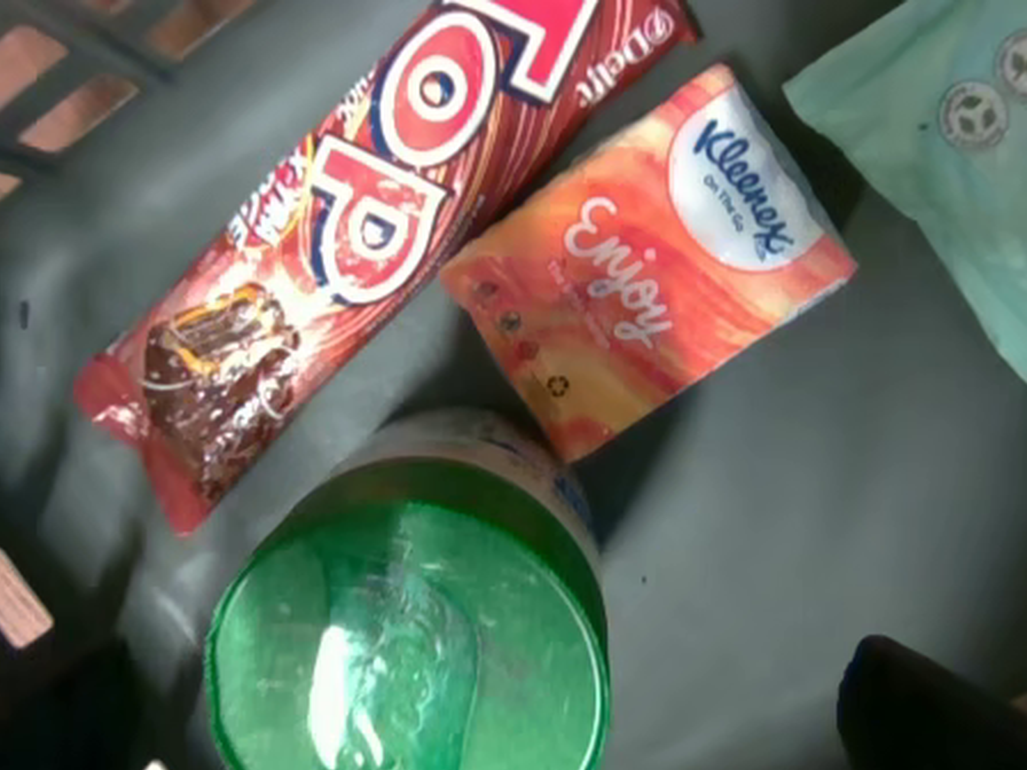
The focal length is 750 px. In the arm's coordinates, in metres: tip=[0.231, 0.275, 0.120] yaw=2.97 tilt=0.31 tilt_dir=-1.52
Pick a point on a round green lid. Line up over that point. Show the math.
Round green lid: at (409, 672)
Going straight down, the gripper lands at: (483, 622)
Error right in the picture ≈ -0.012 m
Error up in the picture ≈ -0.009 m
Picture right, in the arm's axes = (cos(yaw), sin(yaw)) = (cos(2.97), sin(2.97)) = (-0.985, 0.171)
Picture up, in the arm's axes = (-sin(yaw), cos(yaw)) = (-0.171, -0.985)
Move = error right × picture right + error up × picture up = -0.012 × (-0.985, 0.171) + (-0.009) × (-0.171, -0.985) = (0.013, 0.007) m
Target = tip + move = (0.231, 0.275) + (0.013, 0.007) = (0.244, 0.282) m
Length of the move = √(0.013² + 0.007²) = 0.015 m
Already lined up (within 0.02 m)? 0.015 < 0.02, so yes
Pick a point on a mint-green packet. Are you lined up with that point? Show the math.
Mint-green packet: at (1014, 111)
Going straight down, the gripper lands at: (483, 622)
Error right in the picture ≈ 0.103 m
Error up in the picture ≈ 0.086 m
Picture right, in the arm's axes = (cos(yaw), sin(yaw)) = (cos(2.97), sin(2.97)) = (-0.985, 0.171)
Picture up, in the arm's axes = (-sin(yaw), cos(yaw)) = (-0.171, -0.985)
Move = error right × picture right + error up × picture up = 0.103 × (-0.985, 0.171) + 0.086 × (-0.171, -0.985) = (-0.116, -0.067) m
Target = tip + move = (0.231, 0.275) + (-0.116, -0.067) = (0.115, 0.208) m
Length of the move = √((-0.116)² + (-0.067)²) = 0.134 m
Lined up (within 0.02 m)? 0.134 ≥ 0.02, so no
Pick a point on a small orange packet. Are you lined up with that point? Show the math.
Small orange packet: at (672, 250)
Going straight down, the gripper lands at: (483, 622)
Error right in the picture ≈ 0.035 m
Error up in the picture ≈ 0.058 m
Picture right, in the arm's axes = (cos(yaw), sin(yaw)) = (cos(2.97), sin(2.97)) = (-0.985, 0.171)
Picture up, in the arm's axes = (-sin(yaw), cos(yaw)) = (-0.171, -0.985)
Move = error right × picture right + error up × picture up = 0.035 × (-0.985, 0.171) + 0.058 × (-0.171, -0.985) = (-0.044, -0.051) m
Target = tip + move = (0.231, 0.275) + (-0.044, -0.051) = (0.187, 0.224) m
Length of the move = √((-0.044)² + (-0.051)²) = 0.067 m
Lined up (within 0.02 m)? 0.067 ≥ 0.02, so no
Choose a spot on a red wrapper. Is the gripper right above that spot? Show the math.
Red wrapper: at (455, 122)
Going straight down, the gripper lands at: (483, 622)
Error right in the picture ≈ -0.011 m
Error up in the picture ≈ 0.085 m
Picture right, in the arm's axes = (cos(yaw), sin(yaw)) = (cos(2.97), sin(2.97)) = (-0.985, 0.171)
Picture up, in the arm's axes = (-sin(yaw), cos(yaw)) = (-0.171, -0.985)
Move = error right × picture right + error up × picture up = -0.011 × (-0.985, 0.171) + 0.085 × (-0.171, -0.985) = (-0.004, -0.086) m
Target = tip + move = (0.231, 0.275) + (-0.004, -0.086) = (0.227, 0.189) m
Length of the move = √((-0.004)² + (-0.086)²) = 0.086 m
Lined up (within 0.02 m)? 0.086 ≥ 0.02, so no
